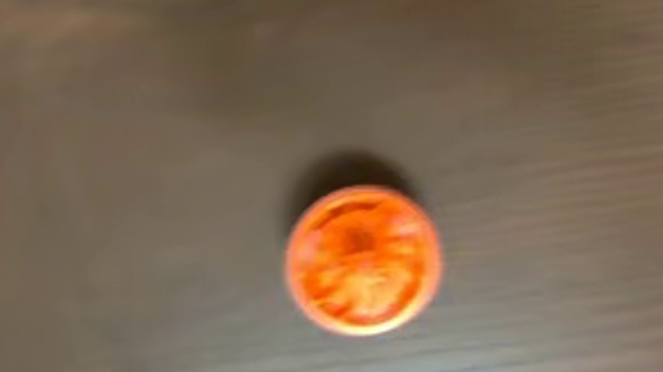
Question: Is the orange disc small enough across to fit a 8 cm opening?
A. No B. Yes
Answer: B

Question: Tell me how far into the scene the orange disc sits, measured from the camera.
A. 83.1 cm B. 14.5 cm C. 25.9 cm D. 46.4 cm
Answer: C

